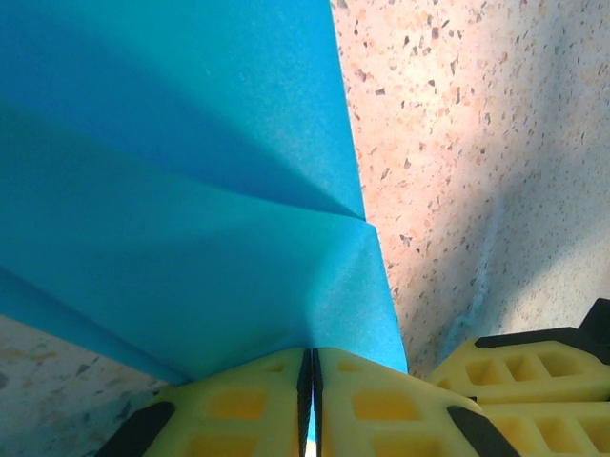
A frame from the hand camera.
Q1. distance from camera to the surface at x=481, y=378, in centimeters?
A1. 12.5 cm

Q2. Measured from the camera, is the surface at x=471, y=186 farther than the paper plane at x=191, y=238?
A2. yes

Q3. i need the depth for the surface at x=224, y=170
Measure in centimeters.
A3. 6.1 cm

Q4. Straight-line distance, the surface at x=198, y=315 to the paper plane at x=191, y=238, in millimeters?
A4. 15 mm

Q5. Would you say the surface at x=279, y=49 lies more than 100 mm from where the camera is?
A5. no

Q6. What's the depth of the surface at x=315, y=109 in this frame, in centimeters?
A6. 7.0 cm

